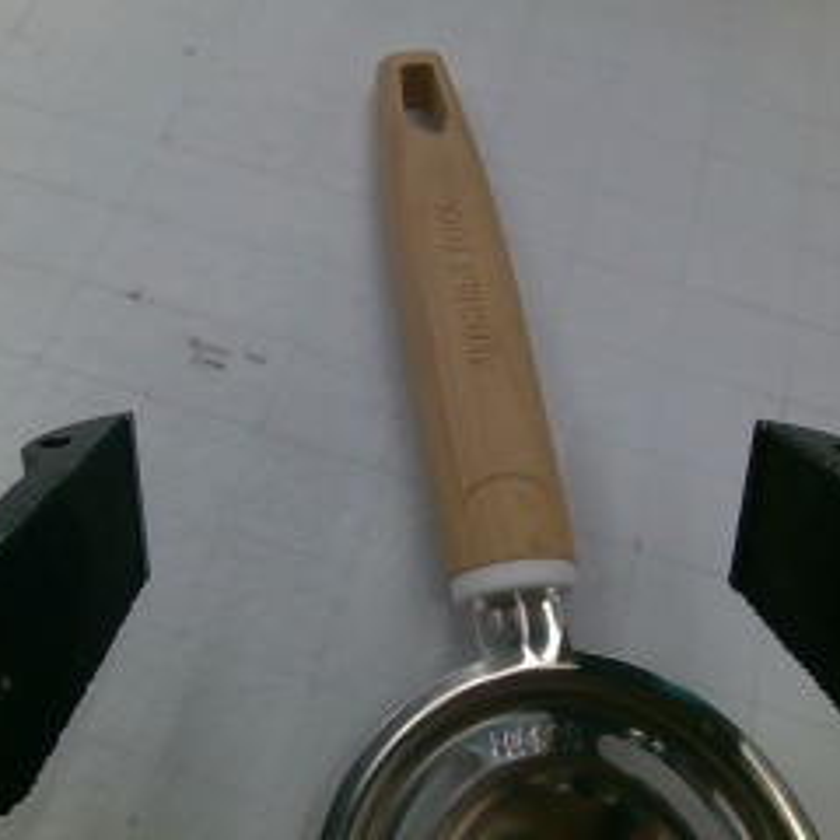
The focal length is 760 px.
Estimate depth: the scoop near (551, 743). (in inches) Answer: 4.6
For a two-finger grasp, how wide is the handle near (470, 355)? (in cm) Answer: 2.2
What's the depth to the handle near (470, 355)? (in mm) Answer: 130
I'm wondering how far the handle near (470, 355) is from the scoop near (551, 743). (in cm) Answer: 6.3
